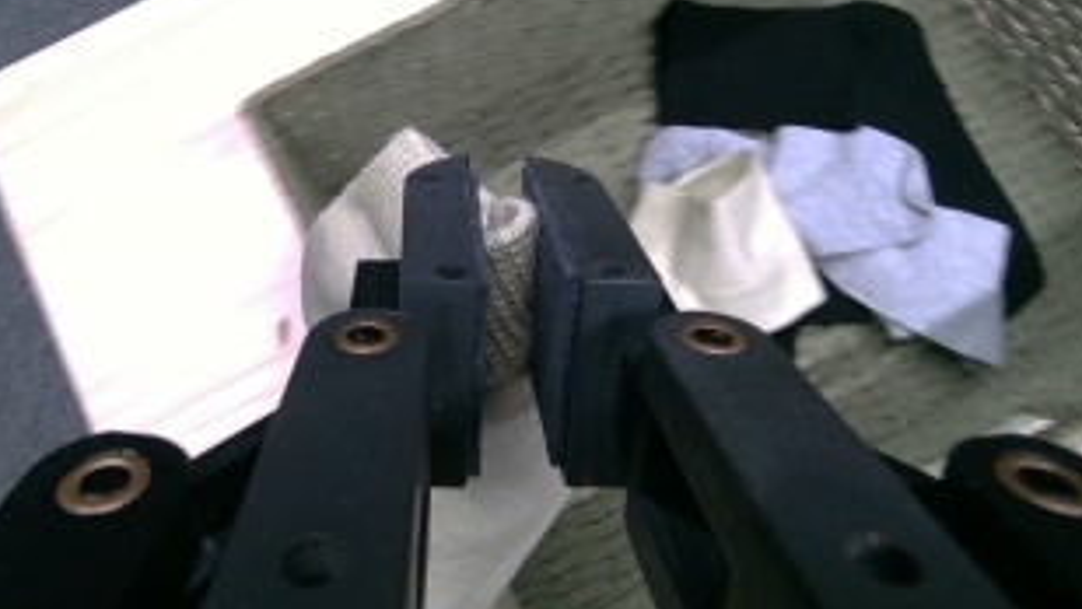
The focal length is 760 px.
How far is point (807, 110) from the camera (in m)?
0.404
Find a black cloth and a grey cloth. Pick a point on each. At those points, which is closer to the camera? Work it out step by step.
Black cloth: pixel (761, 68), depth ≈ 41.3 cm
Grey cloth: pixel (912, 253), depth ≈ 36.7 cm
Depths: 36.7 < 41.3
Answer: grey cloth
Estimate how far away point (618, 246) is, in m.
0.092
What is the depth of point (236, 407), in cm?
39.3
